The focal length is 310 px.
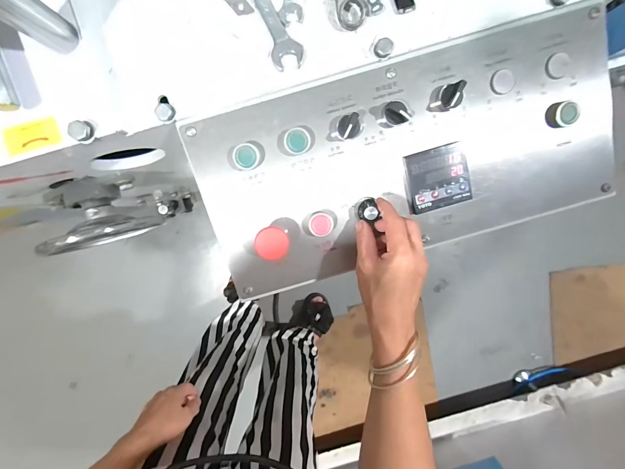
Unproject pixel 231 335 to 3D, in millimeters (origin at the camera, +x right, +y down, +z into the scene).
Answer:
(-218, 272, 832)

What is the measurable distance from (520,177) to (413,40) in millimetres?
209

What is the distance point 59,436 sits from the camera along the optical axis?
108.3 cm

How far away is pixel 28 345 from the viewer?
1.136m

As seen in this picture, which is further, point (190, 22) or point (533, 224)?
point (533, 224)

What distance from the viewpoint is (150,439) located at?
412 mm

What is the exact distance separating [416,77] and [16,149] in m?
0.445

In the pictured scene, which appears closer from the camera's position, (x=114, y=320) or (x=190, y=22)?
(x=190, y=22)

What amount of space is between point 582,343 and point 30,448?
1.925 metres

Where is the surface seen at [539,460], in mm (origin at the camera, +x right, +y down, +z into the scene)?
(613, 611, 829)

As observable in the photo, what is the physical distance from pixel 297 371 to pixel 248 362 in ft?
0.566

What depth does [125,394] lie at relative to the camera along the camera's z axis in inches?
43.90

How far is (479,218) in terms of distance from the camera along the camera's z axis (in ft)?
1.290

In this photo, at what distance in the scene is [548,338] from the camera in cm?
105.2

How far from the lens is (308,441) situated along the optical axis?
542 millimetres

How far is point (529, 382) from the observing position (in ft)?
3.541

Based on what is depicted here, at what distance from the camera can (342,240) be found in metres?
0.386

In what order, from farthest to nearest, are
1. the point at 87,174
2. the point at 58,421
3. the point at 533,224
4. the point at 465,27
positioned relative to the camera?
the point at 58,421, the point at 533,224, the point at 87,174, the point at 465,27

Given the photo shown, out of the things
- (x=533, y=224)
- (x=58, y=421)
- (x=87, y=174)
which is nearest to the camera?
(x=87, y=174)

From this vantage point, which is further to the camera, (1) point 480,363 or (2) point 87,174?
(1) point 480,363

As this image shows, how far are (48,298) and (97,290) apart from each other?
0.177 m

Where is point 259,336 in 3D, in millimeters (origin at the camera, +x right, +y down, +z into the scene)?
(-159, 306, 929)

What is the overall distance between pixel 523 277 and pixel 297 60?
1.085 meters
